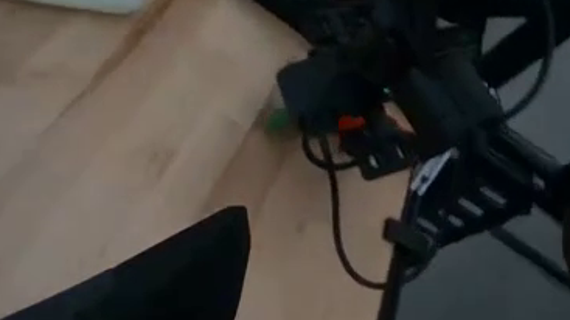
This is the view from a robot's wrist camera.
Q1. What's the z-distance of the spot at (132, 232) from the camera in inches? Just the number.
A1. 16.7

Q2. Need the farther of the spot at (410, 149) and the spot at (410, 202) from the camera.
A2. spot at (410, 202)

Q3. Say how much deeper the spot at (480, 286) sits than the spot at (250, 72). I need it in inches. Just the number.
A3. 48.0

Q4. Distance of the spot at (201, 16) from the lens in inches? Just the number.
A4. 21.7

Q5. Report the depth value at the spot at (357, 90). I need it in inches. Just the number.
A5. 17.4

